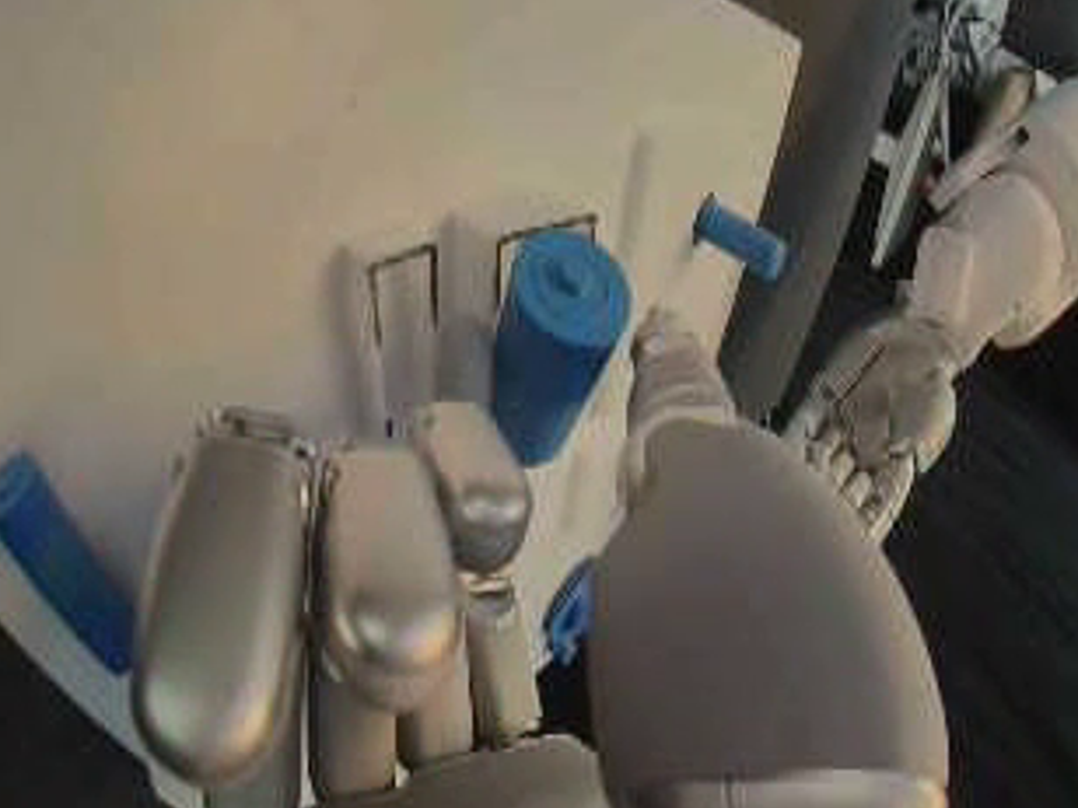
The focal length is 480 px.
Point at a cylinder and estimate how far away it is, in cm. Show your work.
Location: (568, 299)
Edges: (499, 332), (602, 366)
Size in the image = sqrt((602 - 499)**2 + (366 - 332)**2) = 108 px
True size ~ 2.9 cm
Depth = focal length * true size / size in the image = 480 * 2.9 / 108 = 12.9 cm
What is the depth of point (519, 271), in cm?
12.1
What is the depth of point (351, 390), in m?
0.128
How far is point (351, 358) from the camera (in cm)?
12.3
